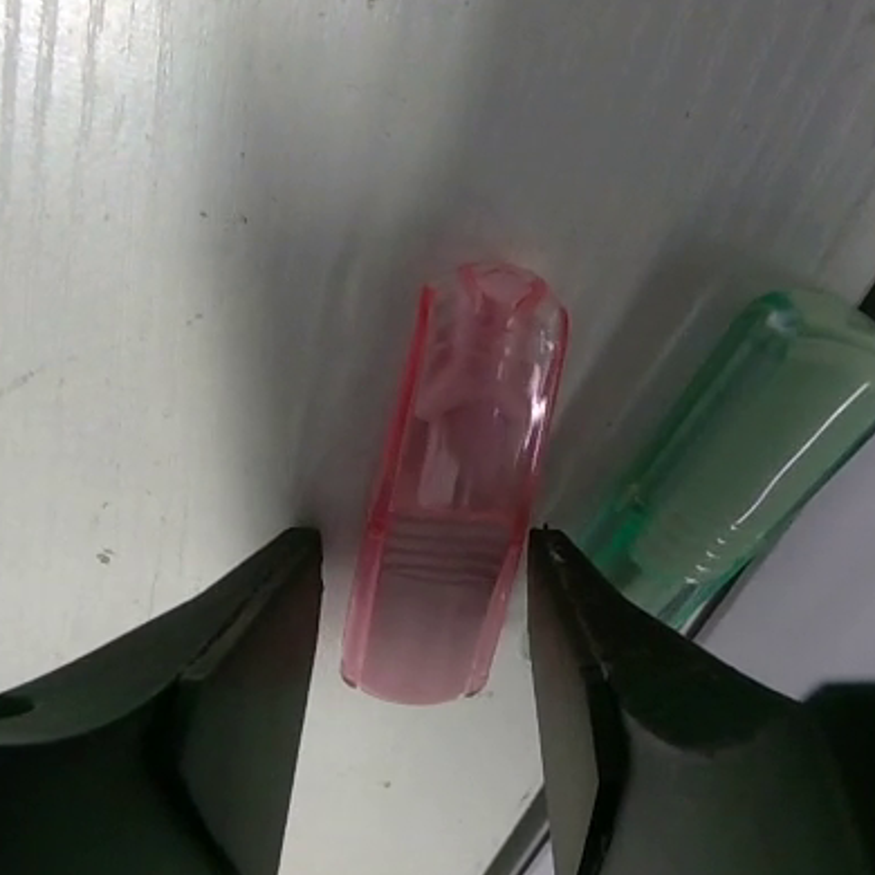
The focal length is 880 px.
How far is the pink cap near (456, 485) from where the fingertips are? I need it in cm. 2.2
